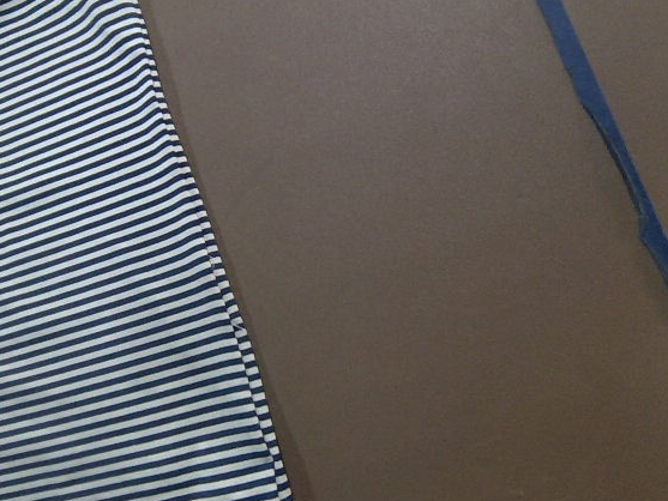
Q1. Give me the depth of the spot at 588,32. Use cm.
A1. 25.1 cm

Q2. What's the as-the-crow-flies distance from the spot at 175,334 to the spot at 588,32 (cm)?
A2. 24.0 cm

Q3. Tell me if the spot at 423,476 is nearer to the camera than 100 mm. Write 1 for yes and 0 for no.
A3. 0

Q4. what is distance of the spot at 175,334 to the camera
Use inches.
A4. 10.9 in

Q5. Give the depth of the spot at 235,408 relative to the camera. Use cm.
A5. 26.4 cm

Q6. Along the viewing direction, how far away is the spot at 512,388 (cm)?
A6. 24.5 cm

